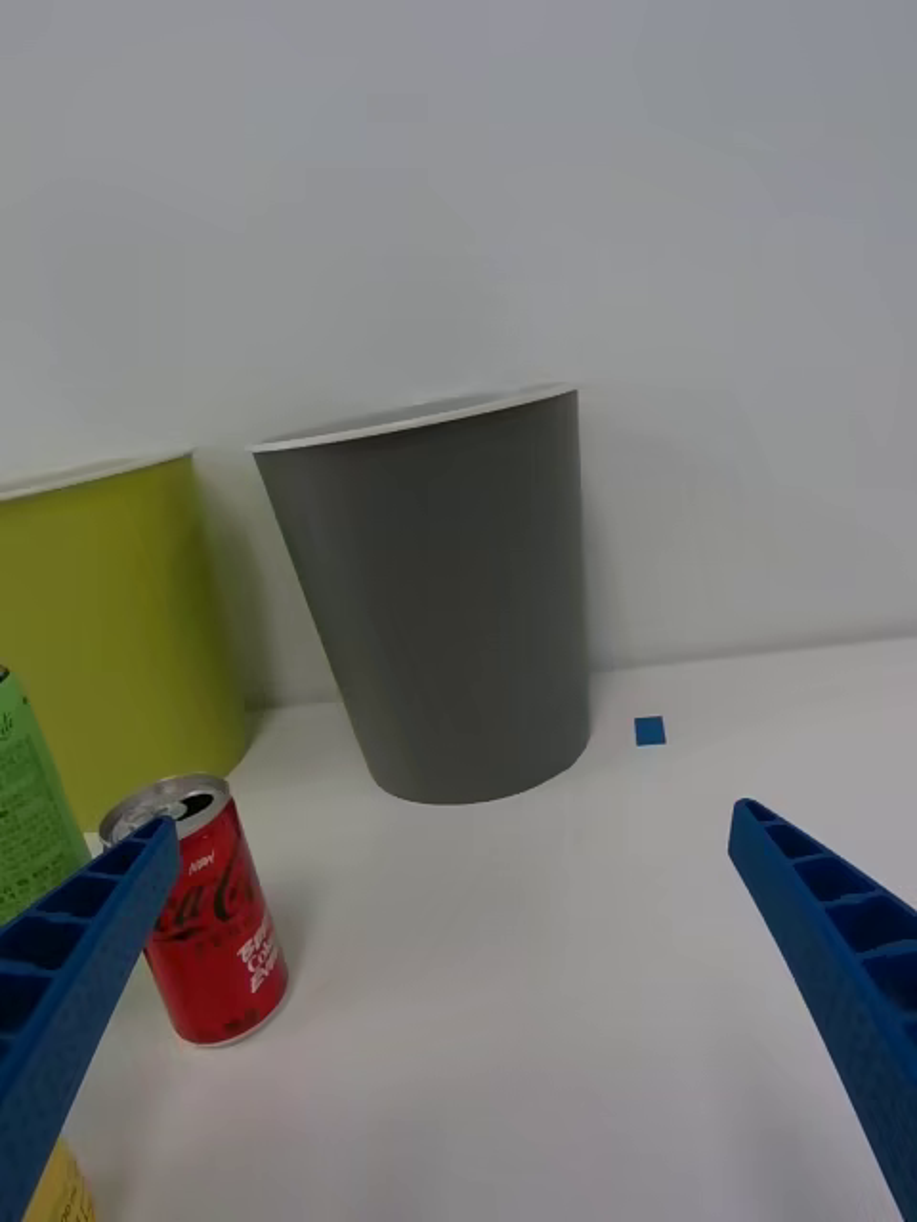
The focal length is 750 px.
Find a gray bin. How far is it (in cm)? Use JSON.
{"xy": [444, 587], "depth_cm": 40.5}
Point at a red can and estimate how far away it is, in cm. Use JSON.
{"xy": [214, 957], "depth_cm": 29.2}
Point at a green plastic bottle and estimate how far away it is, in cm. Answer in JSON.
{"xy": [39, 837], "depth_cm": 32.5}
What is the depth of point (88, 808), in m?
0.486
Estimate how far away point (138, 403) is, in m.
0.575
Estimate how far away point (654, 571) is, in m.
0.581
